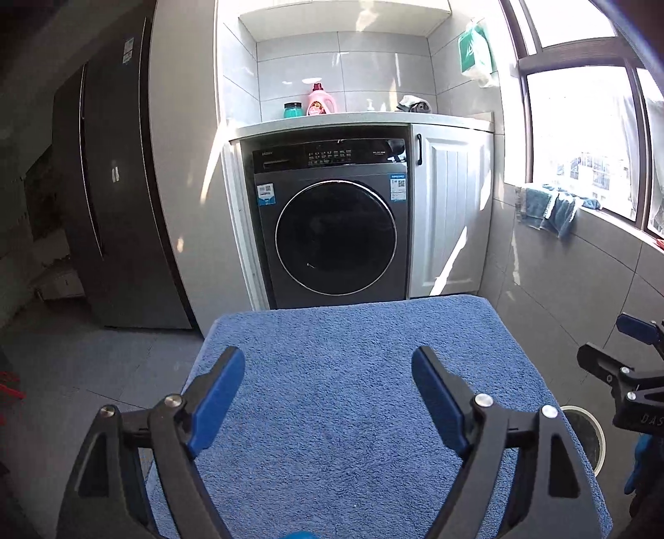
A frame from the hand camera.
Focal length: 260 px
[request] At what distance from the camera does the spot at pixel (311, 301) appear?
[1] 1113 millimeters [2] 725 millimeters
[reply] 1
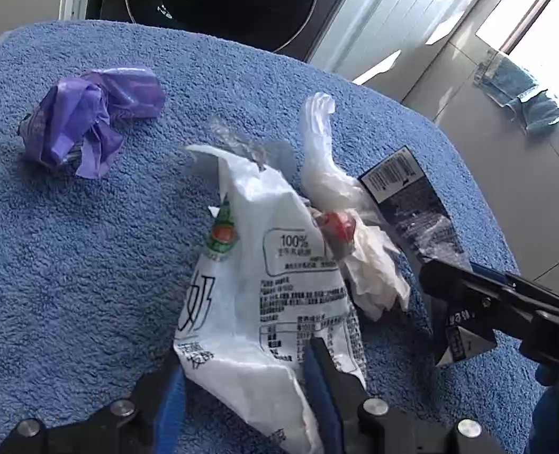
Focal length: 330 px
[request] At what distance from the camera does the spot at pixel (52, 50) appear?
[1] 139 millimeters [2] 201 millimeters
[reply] 2
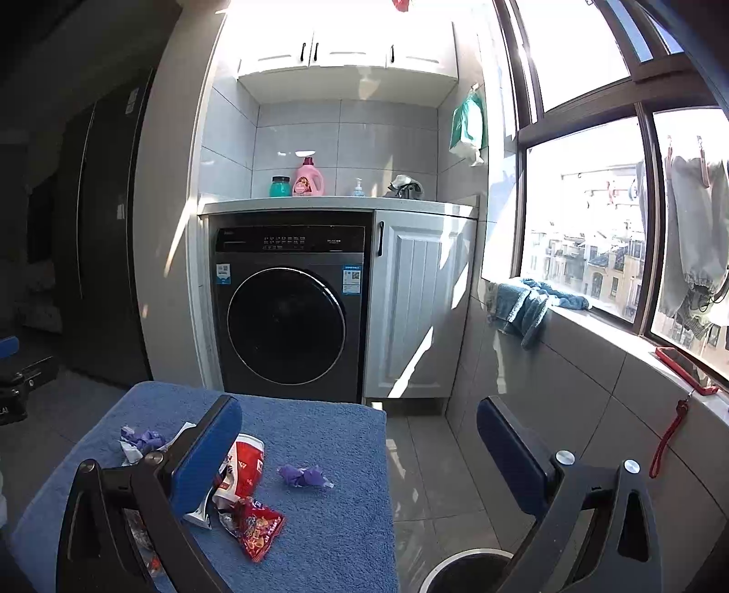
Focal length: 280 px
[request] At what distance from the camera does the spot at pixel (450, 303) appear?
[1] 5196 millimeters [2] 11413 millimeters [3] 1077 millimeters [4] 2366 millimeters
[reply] 3
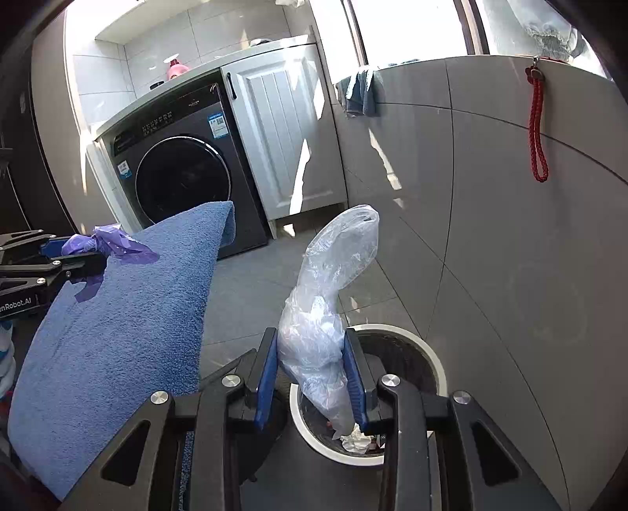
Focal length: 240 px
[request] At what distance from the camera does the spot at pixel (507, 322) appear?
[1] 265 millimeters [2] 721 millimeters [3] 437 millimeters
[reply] 1
